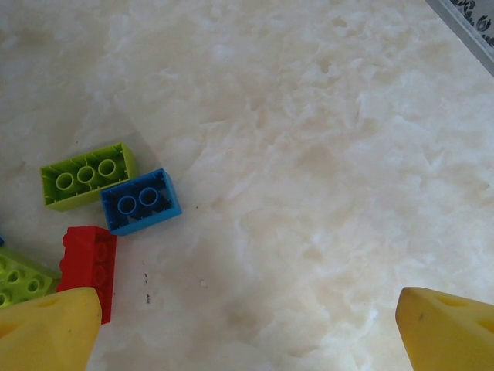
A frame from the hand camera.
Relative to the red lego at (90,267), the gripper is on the right.
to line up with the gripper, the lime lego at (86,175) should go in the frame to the right.
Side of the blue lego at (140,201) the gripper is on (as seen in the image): right
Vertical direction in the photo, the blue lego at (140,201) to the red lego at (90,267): down.
